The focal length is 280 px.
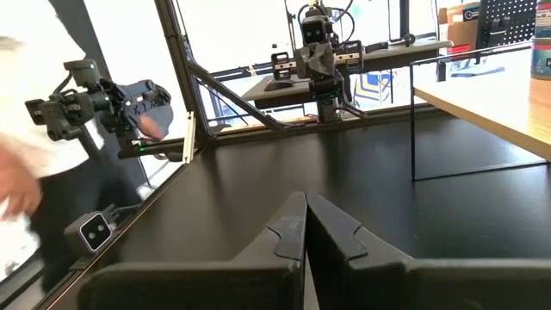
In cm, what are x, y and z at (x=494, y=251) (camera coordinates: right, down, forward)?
(22.6, 10.1, 29.0)

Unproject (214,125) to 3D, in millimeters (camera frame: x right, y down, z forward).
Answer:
(-190, -89, 820)

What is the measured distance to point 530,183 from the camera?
15.29 inches

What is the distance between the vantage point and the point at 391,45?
3.348ft

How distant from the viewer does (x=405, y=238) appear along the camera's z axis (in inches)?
13.01

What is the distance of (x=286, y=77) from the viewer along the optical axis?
59.1 centimetres

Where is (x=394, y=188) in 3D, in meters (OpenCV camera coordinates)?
(0.182, 0.051, 0.440)

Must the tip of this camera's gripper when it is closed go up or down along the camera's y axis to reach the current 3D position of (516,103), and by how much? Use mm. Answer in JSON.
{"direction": "up", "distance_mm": 68}

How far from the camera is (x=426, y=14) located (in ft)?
8.232

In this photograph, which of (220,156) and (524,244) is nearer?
(524,244)

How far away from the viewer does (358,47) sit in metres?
0.532

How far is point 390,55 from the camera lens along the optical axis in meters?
0.970

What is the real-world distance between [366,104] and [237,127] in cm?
40.5

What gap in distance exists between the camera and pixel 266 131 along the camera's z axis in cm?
81.1

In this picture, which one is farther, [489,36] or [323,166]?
[489,36]

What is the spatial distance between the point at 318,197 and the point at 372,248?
0.118 ft

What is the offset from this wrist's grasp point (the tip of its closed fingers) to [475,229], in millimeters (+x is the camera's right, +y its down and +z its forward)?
(220, 68, 215)

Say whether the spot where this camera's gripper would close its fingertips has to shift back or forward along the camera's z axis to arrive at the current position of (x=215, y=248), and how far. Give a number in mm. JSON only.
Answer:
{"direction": "forward", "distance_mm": 268}

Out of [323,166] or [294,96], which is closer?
[323,166]

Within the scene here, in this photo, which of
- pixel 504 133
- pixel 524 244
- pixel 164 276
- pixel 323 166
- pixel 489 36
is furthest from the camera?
pixel 489 36

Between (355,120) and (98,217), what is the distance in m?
0.620

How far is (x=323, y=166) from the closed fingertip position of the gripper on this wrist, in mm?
460

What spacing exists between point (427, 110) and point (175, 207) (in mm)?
660

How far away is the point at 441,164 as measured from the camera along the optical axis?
19.10 inches

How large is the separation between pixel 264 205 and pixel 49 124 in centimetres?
55.4

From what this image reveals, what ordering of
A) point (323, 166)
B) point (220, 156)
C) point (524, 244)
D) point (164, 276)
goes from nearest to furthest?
point (164, 276), point (524, 244), point (323, 166), point (220, 156)

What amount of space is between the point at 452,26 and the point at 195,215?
247.1 centimetres
